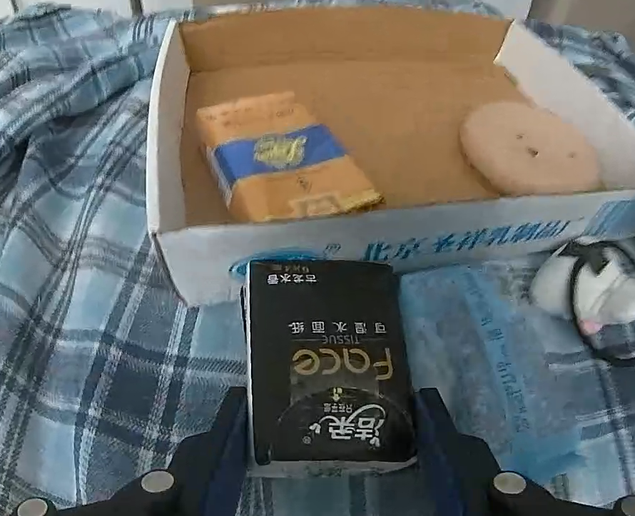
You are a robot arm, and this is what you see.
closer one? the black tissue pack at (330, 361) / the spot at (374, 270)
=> black tissue pack at (330, 361)
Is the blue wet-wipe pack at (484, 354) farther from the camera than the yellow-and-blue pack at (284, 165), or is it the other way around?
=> yellow-and-blue pack
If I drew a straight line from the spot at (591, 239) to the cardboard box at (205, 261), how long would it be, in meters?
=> 0.167
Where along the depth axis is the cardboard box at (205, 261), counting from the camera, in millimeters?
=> 131
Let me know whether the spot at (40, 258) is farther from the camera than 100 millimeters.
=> yes
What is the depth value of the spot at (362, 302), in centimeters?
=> 13.2
